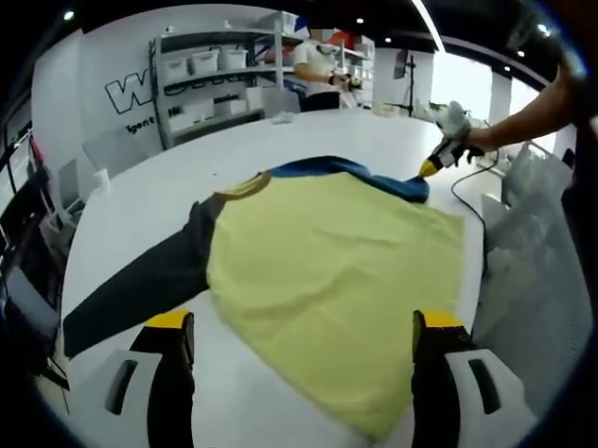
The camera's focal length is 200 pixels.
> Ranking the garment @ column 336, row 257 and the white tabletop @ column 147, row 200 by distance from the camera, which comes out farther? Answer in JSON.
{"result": "white tabletop"}
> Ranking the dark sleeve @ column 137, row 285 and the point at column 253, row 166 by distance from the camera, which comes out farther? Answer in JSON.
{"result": "point at column 253, row 166"}
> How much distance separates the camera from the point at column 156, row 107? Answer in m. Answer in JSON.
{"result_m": 1.659}
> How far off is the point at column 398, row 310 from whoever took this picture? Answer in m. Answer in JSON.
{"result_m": 0.181}
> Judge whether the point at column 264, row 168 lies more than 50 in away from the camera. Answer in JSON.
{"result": false}
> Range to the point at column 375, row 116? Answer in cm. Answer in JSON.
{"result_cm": 129.0}
